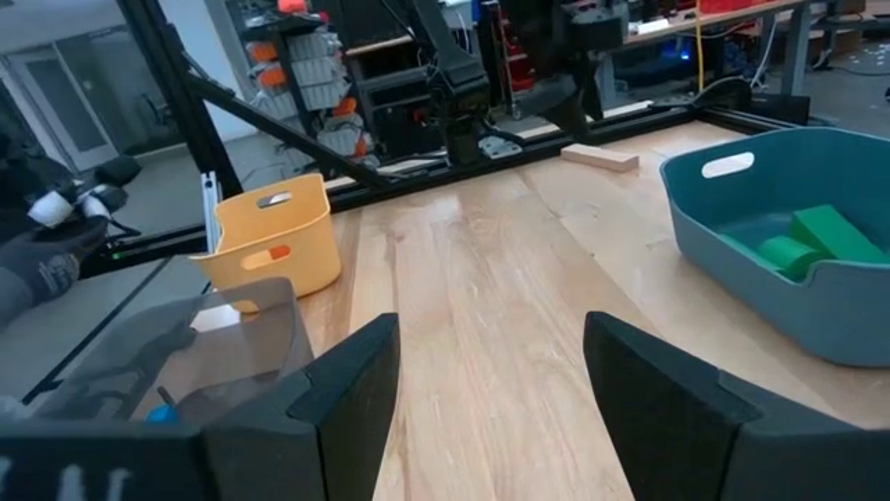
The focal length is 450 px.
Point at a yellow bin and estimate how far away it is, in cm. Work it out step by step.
Location: (276, 241)
Opposite edges: (196, 262), (331, 228)
Span in pixels = sqrt((331 - 196)^2 + (262 - 228)^2) = 139 px
True span: about 13.0 cm
Distance = focal length * true span / span in pixels = 450 * 13.0 / 139 = 42.1 cm
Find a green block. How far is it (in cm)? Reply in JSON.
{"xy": [823, 230], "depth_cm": 33.5}
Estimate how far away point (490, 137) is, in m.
0.729
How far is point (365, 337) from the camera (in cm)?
8.8
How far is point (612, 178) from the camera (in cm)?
56.3
